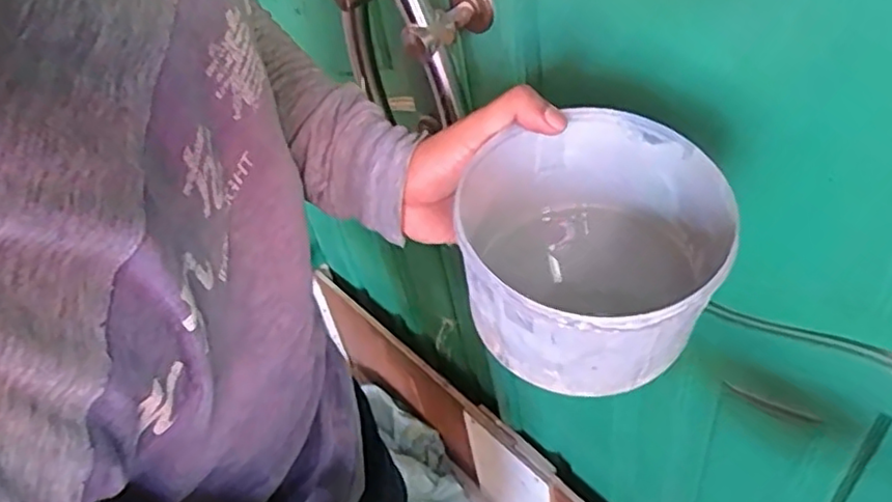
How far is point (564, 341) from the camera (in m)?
0.321
